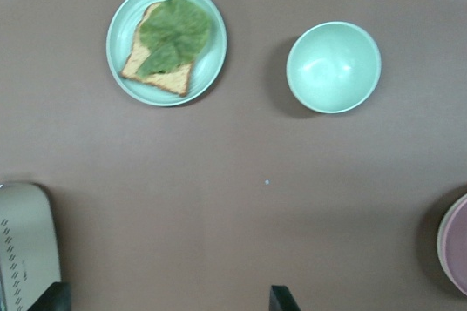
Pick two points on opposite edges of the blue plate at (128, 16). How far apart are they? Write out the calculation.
Actual span ~ 20.3 cm
Edges: (106, 44), (226, 44)
Span in pixels = 226 - 106 = 120 px
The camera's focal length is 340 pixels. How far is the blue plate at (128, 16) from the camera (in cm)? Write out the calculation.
Distance from the camera = focal length * actual span / span in pixels = 340 * 20.3 / 120 = 57.5 cm
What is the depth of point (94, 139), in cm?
60.8
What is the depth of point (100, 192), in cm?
61.6
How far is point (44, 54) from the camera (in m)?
0.60
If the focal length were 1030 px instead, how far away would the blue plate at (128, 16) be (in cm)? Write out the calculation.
Distance from the camera = focal length * actual span / span in pixels = 1030 * 20.3 / 120 = 174.2 cm
